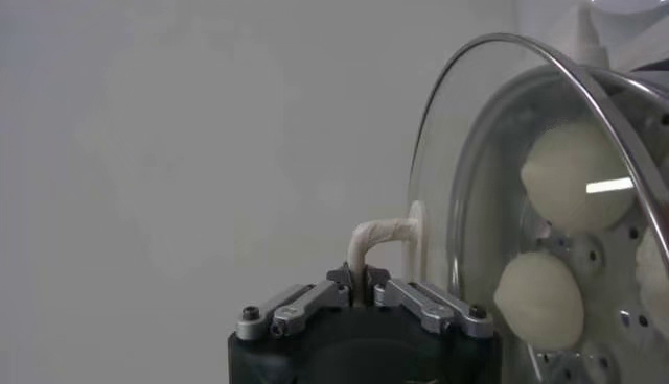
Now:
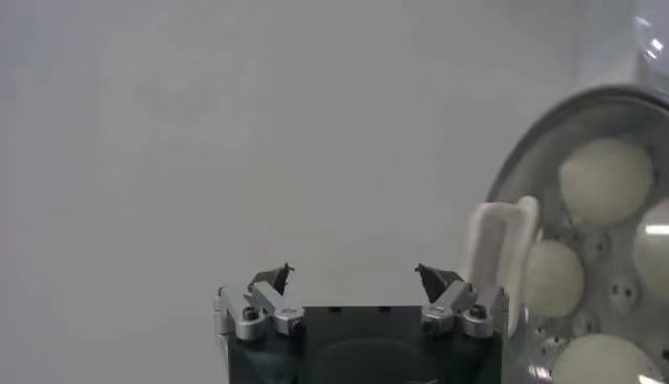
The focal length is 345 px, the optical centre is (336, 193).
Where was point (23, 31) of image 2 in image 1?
out of view
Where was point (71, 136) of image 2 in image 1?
out of view
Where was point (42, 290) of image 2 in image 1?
out of view
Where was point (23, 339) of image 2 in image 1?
out of view
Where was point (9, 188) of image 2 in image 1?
out of view
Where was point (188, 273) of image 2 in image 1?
out of view
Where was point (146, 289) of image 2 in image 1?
out of view
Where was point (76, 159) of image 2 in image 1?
out of view
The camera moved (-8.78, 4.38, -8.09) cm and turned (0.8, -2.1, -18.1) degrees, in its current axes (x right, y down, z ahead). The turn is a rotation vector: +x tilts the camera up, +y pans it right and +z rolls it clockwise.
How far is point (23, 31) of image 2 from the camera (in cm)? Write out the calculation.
Same point in image 1: out of view, so can't triangulate
Estimated depth ≈ 53.3 cm
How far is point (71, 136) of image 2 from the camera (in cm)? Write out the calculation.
Same point in image 1: out of view, so can't triangulate
Estimated depth ≈ 52.9 cm
